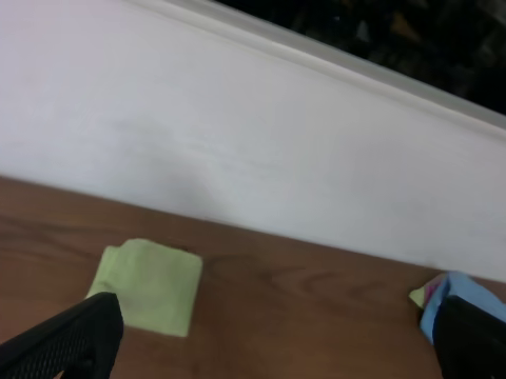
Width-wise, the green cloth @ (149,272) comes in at 6.1 in.
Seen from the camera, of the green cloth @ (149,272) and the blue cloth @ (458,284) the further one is the blue cloth.
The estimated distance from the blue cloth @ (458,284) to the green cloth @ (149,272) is 24.2 in.
